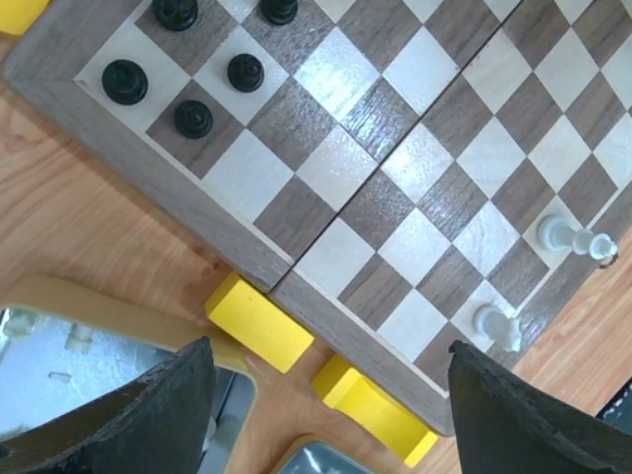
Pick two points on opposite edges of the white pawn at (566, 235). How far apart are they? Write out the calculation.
Actual span ≈ 4.4 cm
Edges: (538, 229), (618, 247)
Span in the image = √((618 − 538)² + (247 − 229)²) = 82 px
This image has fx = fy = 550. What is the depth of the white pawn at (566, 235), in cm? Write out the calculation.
Depth = focal length × actual span / span in the image = 550 × 4.4 / 82 = 29.5 cm
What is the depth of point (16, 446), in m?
0.078
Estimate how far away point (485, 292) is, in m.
0.301
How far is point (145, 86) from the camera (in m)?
0.222
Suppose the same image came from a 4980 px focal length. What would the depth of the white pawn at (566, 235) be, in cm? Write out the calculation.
Depth = focal length × actual span / span in the image = 4980 × 4.4 / 82 = 267.2 cm
